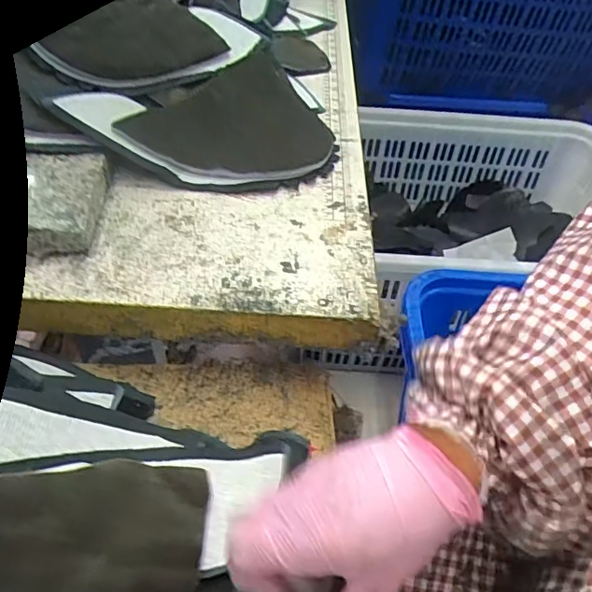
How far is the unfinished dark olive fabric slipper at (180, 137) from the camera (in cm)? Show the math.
Opposite edges: (50, 103), (336, 146)
Real span across the view ≈ 27.9 cm
Span in pixels = sqrt((336 - 50)^2 + (146 - 103)^2) = 289 px
Focal length ≈ 530 px
Depth = focal length * real span / span in pixels = 530 * 27.9 / 289 = 51.2 cm
